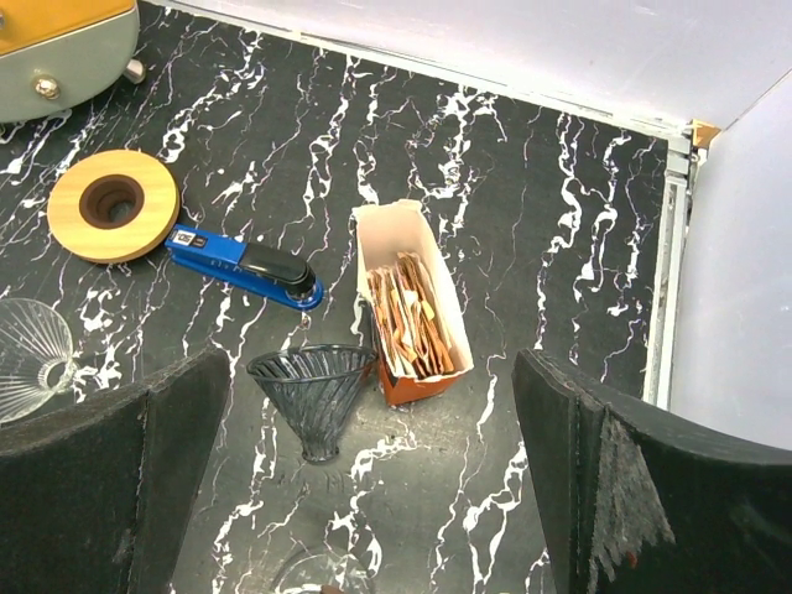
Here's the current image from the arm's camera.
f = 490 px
So how far away from us is the orange box at pixel (394, 228) in this picture? Answer in a sentence.
Answer: The orange box at pixel (394, 228) sits 0.376 m from the camera.
Give an estimate of the overall length of the blue stapler at pixel (260, 269). Answer in a sentence.
Answer: The longest measurement of the blue stapler at pixel (260, 269) is around 0.151 m.
How far are the blue stapler at pixel (260, 269) and the orange box at pixel (394, 228) from each other? Answer in a sentence.
Answer: The blue stapler at pixel (260, 269) and the orange box at pixel (394, 228) sit about 0.130 m from each other.
Could you estimate how far the blue stapler at pixel (260, 269) is from the camera? Answer in a sentence.
Answer: The z-distance from the camera to the blue stapler at pixel (260, 269) is 0.425 m.
